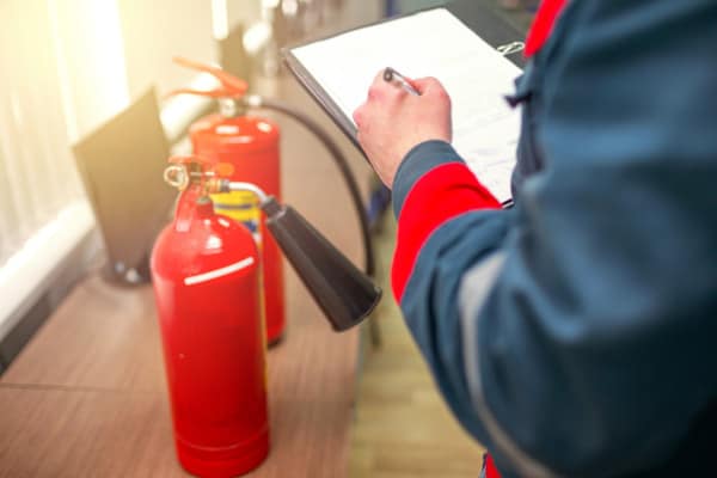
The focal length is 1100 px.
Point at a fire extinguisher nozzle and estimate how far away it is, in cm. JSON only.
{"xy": [323, 268], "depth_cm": 133.5}
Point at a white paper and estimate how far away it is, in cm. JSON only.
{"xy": [437, 61], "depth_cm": 131.2}
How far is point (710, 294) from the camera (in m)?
0.85
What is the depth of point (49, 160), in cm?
188.2
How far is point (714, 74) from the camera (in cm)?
84.1
